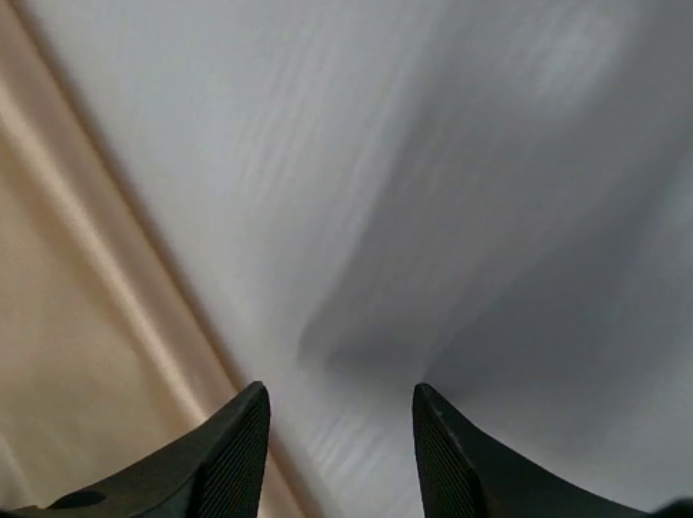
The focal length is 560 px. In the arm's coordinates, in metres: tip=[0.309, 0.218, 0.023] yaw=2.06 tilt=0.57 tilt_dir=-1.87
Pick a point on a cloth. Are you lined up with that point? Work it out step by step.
Cloth: pixel (52, 356)
Where the gripper would land: (351, 373)
Offset right in the image: about -0.130 m
Offset up in the image: about -0.029 m, ignoring height (the point only appears above the landing spot because of the viewpoint)
Image right, in the arm's axes = (cos(yaw), sin(yaw)) = (cos(2.06), sin(2.06)) = (-0.470, 0.883)
Image up, in the arm's axes = (-sin(yaw), cos(yaw)) = (-0.883, -0.470)
Move = offset right * image right + offset up * image up = -0.130 * (-0.470, 0.883) + (-0.029) * (-0.883, -0.470) = (0.087, -0.101) m
Target = tip + move = (0.309, 0.218) + (0.087, -0.101) = (0.396, 0.117) m
Distance to move = sqrt(0.087^2 + (-0.101)^2) = 0.133 m
Lined up (within 0.02 m)? 0.133 >= 0.02, so no
